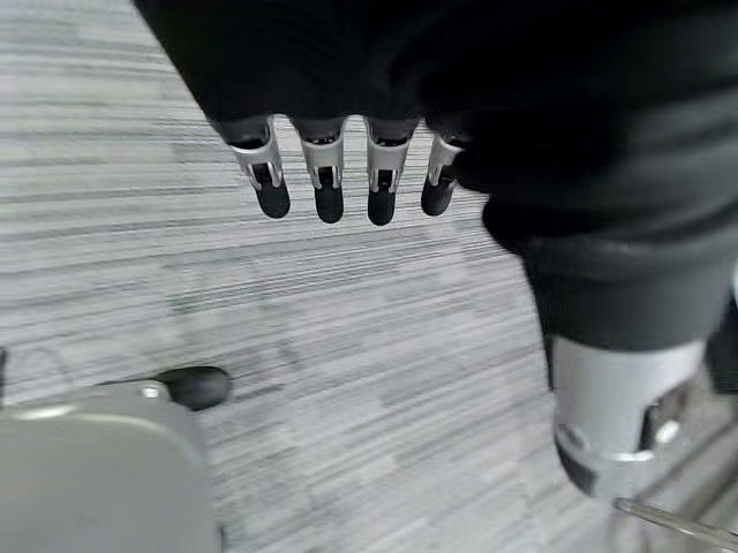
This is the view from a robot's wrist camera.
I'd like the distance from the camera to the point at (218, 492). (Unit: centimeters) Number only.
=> 55.5
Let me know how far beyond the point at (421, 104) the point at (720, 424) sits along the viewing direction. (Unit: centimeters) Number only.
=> 115.8
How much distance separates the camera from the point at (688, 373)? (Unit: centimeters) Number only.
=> 7.3
